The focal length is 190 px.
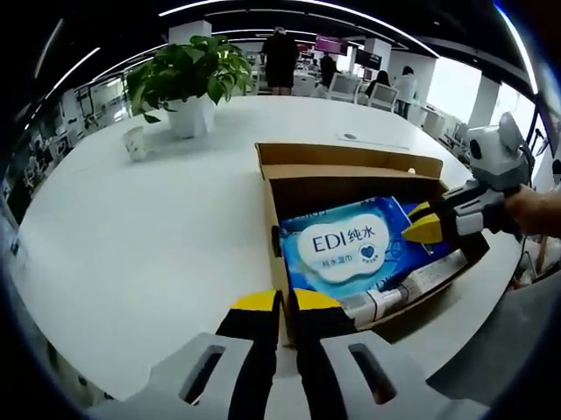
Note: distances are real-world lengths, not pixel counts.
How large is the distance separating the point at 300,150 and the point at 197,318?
0.314 m

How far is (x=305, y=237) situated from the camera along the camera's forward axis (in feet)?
0.694

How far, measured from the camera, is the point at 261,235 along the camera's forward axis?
0.251 meters

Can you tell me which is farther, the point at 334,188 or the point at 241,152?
the point at 241,152

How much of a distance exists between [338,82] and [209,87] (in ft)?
8.117

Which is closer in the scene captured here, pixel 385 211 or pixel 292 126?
pixel 385 211

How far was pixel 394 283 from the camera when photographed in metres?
0.161

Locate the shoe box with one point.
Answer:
(351,166)

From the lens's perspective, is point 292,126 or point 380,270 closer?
point 380,270

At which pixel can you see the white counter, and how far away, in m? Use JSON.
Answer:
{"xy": [150, 227], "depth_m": 0.239}

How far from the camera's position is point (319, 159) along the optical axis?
1.143ft

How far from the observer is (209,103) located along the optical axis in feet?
1.402

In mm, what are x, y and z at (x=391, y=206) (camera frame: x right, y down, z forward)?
(136, -4, 215)

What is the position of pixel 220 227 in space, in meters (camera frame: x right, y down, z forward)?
(-0.096, 0.026, 0.255)

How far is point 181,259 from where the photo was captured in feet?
0.692

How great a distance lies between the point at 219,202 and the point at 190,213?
52mm

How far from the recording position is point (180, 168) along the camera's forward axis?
355 mm

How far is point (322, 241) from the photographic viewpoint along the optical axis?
20.6 cm

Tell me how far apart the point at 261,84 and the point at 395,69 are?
5385mm
